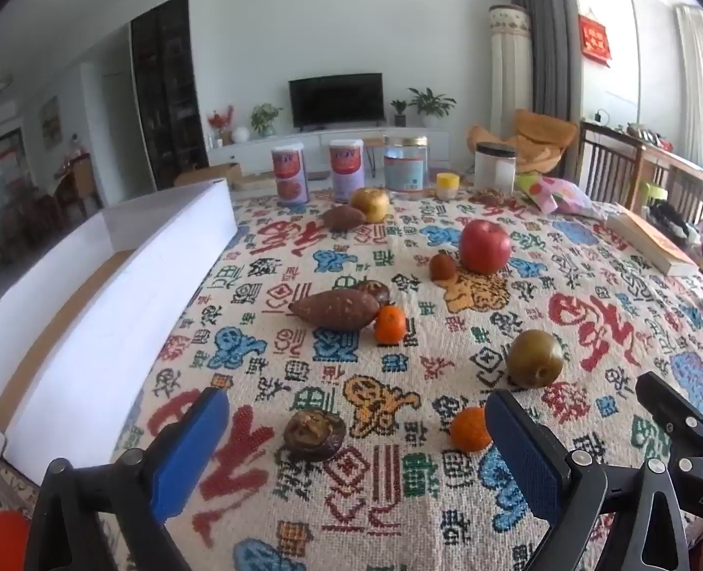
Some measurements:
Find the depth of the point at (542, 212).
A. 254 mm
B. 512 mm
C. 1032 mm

B

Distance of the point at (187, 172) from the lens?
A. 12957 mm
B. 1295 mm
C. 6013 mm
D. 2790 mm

D

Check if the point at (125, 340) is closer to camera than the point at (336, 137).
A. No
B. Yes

B

